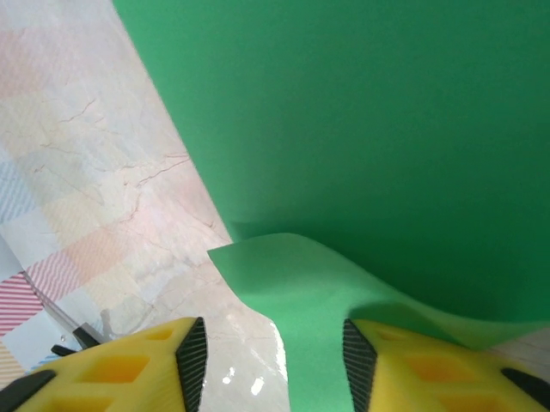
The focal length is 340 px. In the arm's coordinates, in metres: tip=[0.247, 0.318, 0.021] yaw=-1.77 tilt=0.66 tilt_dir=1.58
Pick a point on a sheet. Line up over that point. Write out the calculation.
Sheet: pixel (387, 129)
Spot straight below the gripper: (294, 313)
Gap right in the picture: about 0.017 m
Gap up in the picture: about 0.058 m
Picture right, in the arm's axes = (cos(yaw), sin(yaw)) = (cos(-1.77), sin(-1.77)) = (-0.198, -0.980)
Picture up, in the arm's axes = (-sin(yaw), cos(yaw)) = (0.980, -0.198)
Move = gap right * picture right + gap up * picture up = 0.017 * (-0.198, -0.980) + 0.058 * (0.980, -0.198) = (0.053, -0.028) m
Target = tip + move = (0.247, 0.318) + (0.053, -0.028) = (0.300, 0.290) m
Length of the move = sqrt(0.053^2 + (-0.028)^2) = 0.060 m
Lined up to begin with (within 0.02 m)? 0.060 >= 0.02, so no
